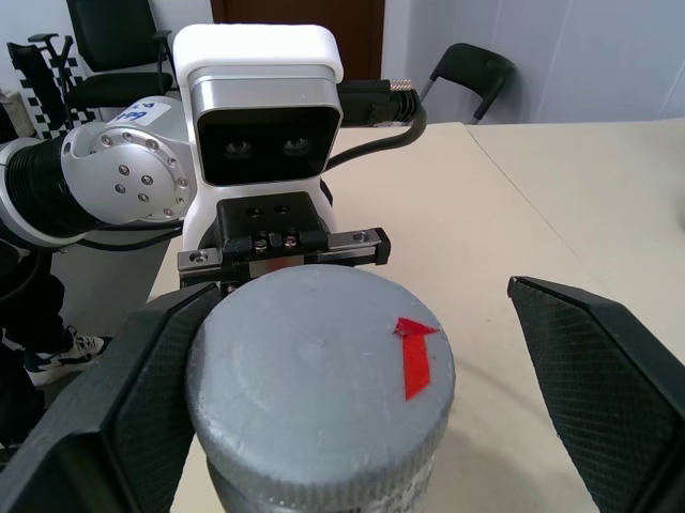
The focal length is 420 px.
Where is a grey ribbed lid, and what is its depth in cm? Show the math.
Location: (320, 374)
Endpoints: (186, 388), (454, 388)
Span in pixels = 454 − 186 = 268 px
Real span ≈ 4.4 cm
Distance from the camera = focal length × real span ÷ span in pixels = 420 × 4.4 ÷ 268 = 6.9 cm
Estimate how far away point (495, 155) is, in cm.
55.1
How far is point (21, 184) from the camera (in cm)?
22.1
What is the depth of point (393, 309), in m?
0.08
